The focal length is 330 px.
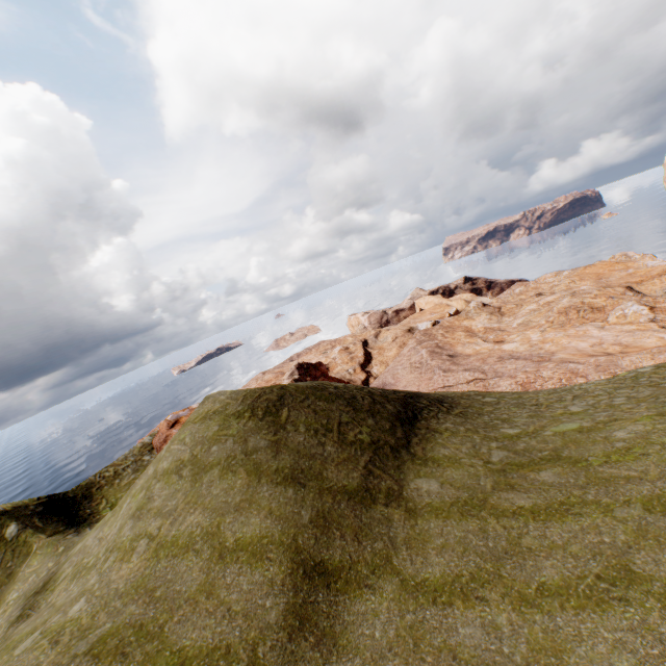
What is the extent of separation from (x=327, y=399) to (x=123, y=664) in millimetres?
12527

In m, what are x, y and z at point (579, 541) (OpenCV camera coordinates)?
(6.97, 5.91, 9.44)

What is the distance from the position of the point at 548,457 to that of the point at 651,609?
281 inches

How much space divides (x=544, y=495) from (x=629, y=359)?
19.9 metres

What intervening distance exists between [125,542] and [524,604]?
1443 centimetres

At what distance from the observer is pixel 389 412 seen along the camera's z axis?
62.1 feet

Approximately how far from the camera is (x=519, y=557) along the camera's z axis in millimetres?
9547

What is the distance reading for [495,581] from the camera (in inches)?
358

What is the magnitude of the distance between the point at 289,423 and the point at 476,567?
9.72 m

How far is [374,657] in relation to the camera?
26.5 ft

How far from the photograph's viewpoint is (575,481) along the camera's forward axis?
1188cm

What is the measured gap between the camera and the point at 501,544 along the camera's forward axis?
10.2m

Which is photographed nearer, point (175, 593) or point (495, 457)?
point (175, 593)

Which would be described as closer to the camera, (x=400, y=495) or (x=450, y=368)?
(x=400, y=495)

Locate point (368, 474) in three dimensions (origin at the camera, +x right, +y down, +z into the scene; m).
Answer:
(1.51, 5.91, 13.96)

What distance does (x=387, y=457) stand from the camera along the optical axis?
15.1m

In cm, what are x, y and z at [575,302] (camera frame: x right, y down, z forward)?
(2816, -356, 3859)

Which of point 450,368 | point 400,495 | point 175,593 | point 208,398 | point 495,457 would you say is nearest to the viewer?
point 175,593

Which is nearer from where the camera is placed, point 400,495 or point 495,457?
point 400,495

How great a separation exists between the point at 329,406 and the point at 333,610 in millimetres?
9663

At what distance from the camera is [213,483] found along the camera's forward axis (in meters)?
14.2

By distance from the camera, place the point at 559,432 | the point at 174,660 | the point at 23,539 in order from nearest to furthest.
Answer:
1. the point at 174,660
2. the point at 559,432
3. the point at 23,539

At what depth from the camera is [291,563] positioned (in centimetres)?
1052
